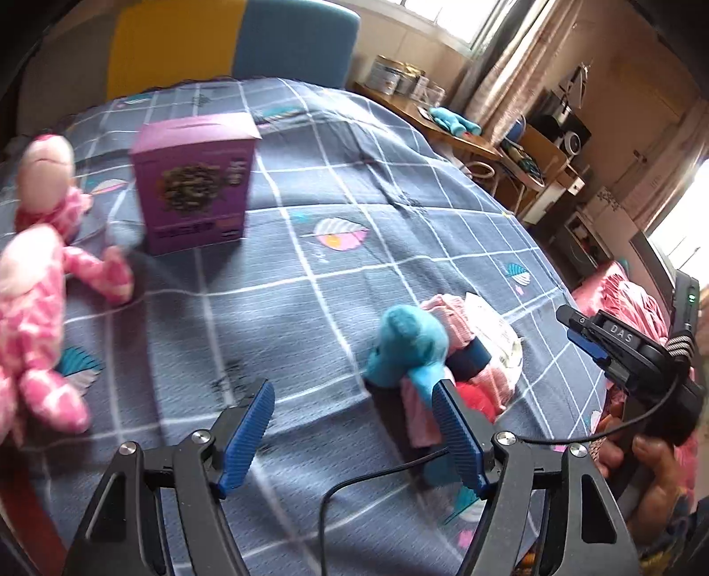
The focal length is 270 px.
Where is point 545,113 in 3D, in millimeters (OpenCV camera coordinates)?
(1587, -1609, 1362)

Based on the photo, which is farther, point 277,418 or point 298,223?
point 298,223

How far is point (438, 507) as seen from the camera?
0.564 ft

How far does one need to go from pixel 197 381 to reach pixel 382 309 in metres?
0.182

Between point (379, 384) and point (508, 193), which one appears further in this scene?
point (508, 193)

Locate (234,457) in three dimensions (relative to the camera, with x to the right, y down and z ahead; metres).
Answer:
(-0.036, 0.046, 0.070)

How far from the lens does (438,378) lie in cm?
17.5

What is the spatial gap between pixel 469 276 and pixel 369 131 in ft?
1.040

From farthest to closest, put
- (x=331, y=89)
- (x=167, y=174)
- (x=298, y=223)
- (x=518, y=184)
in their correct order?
(x=518, y=184) > (x=331, y=89) > (x=298, y=223) > (x=167, y=174)

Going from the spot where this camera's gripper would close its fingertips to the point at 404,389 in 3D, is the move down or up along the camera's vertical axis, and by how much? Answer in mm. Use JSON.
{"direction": "down", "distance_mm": 25}

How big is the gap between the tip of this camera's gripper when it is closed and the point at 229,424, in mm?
66

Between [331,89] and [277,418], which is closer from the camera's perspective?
[277,418]

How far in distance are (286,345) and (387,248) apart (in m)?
0.175

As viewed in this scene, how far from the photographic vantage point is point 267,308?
0.226m

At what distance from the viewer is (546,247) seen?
195.8cm

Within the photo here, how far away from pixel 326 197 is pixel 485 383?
28.7 centimetres

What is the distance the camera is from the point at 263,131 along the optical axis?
37.2 cm

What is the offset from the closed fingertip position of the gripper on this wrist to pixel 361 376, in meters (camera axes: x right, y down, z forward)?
(0.008, 0.021, 0.090)

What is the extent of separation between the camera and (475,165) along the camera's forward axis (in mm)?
893

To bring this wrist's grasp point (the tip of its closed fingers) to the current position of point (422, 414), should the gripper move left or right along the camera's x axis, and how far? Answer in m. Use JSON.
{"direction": "right", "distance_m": 0.049}

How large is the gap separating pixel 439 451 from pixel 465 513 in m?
0.083

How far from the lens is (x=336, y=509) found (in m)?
0.153

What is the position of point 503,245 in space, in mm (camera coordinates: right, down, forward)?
(284, -120, 448)

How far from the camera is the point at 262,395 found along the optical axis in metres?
0.102

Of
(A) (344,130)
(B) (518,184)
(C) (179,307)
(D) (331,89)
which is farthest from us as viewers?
(B) (518,184)

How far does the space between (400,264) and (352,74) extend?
1094 millimetres

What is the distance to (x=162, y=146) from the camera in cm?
13.0
